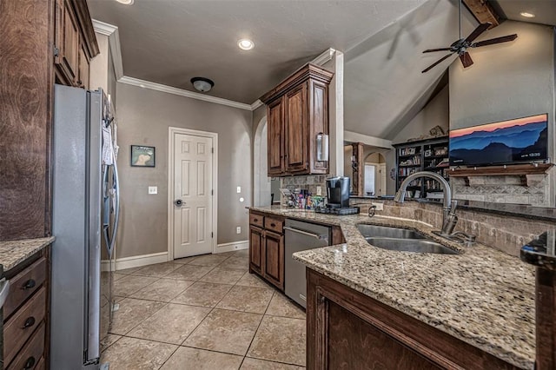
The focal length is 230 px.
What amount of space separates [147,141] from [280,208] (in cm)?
227

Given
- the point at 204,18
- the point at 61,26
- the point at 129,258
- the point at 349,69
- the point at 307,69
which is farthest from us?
the point at 349,69

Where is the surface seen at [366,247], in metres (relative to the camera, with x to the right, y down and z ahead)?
(0.41, 0.29, 1.09)

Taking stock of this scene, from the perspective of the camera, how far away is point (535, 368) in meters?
0.38

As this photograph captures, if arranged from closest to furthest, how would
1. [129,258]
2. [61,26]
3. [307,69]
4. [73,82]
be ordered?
1. [61,26]
2. [73,82]
3. [307,69]
4. [129,258]

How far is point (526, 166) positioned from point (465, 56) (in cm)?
205

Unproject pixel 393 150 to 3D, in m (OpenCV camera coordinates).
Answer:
(3.58, -1.07, 7.25)

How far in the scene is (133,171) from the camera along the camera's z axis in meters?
3.42

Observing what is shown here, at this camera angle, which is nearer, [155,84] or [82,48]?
[82,48]

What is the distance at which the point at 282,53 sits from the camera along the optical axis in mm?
2812

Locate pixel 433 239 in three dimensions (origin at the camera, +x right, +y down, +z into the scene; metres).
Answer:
(0.86, 0.30, 1.30)

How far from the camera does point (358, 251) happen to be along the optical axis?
1.02 meters

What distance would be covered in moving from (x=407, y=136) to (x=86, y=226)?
7574 millimetres

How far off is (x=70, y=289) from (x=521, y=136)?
601cm

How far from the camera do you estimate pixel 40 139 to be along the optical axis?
1.27 m

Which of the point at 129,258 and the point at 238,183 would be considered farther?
the point at 238,183

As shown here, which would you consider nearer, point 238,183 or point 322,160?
point 322,160

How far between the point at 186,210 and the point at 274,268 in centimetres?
197

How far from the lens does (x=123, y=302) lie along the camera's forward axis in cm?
236

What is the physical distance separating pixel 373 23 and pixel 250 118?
2670 millimetres

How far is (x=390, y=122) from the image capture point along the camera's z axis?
6398 mm

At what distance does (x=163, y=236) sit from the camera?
11.9 feet

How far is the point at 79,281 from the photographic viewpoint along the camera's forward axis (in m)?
1.34
